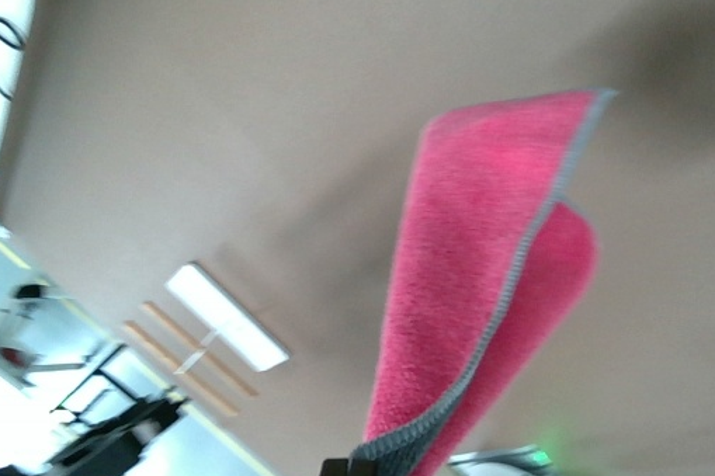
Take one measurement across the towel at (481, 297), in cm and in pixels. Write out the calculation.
Actual span ≈ 6.4 cm
Edge pixels: (392, 278), (565, 315)
Apparent span = √((565 - 392)² + (315 - 278)²) = 177 px
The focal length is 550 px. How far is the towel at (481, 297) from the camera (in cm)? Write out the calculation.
Depth = focal length · actual span / apparent span = 550 · 6.4 / 177 = 19.9 cm
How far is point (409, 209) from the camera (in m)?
0.219
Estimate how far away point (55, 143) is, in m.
0.919
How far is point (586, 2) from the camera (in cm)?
44.9
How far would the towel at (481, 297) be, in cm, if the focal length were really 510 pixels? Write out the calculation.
Depth = focal length · actual span / apparent span = 510 · 6.4 / 177 = 18.4 cm
